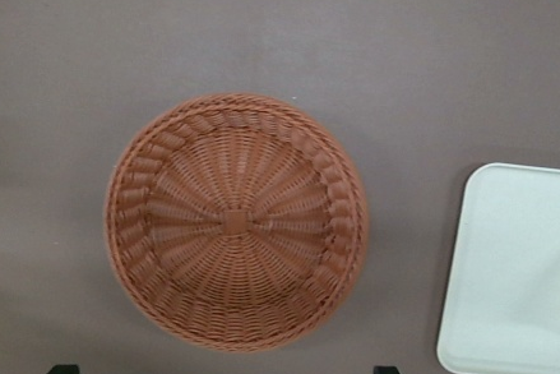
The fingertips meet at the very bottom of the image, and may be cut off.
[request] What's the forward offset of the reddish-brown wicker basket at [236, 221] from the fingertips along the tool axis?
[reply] Around 43.2 centimeters.
